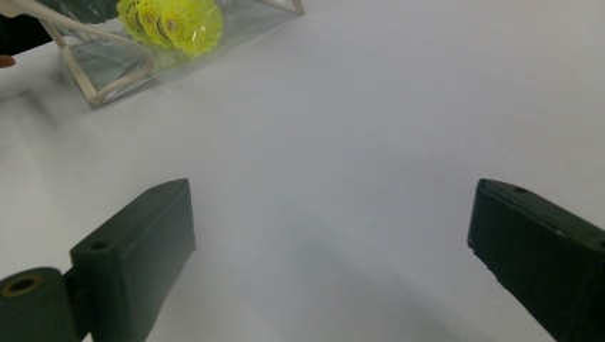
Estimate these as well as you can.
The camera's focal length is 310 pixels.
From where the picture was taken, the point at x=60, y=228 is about eight inches away.
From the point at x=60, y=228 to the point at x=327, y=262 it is seven inches.
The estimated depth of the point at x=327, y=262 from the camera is six inches.
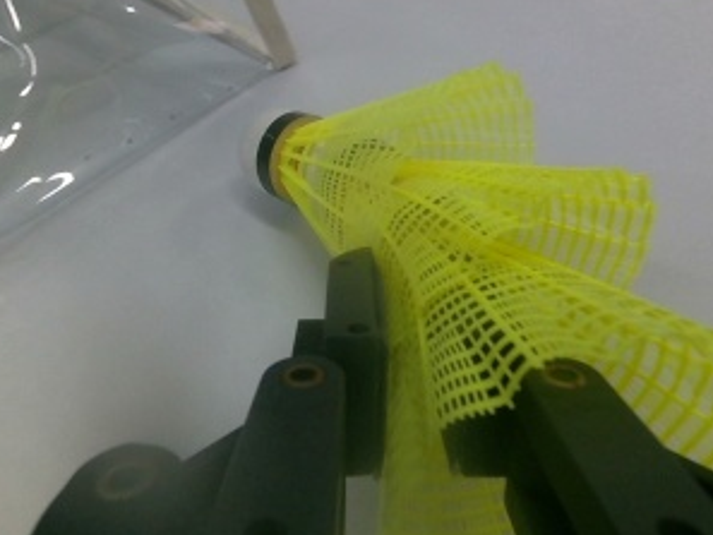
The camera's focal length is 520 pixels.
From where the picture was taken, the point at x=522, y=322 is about three inches away.
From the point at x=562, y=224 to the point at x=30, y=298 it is six inches.
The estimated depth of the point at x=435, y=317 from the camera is three inches.
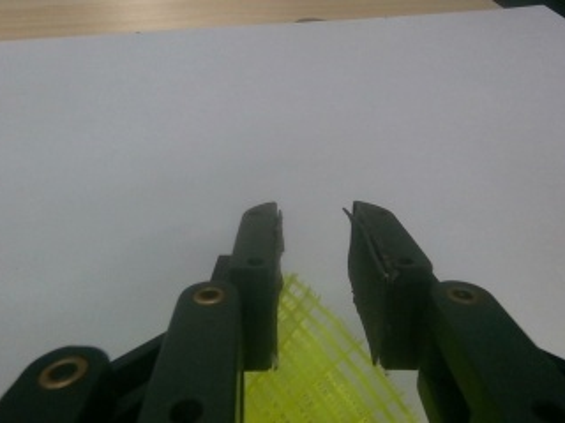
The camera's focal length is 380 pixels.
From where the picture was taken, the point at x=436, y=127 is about nine inches away.
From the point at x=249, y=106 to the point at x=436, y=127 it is five inches.
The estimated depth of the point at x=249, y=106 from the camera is nine inches.
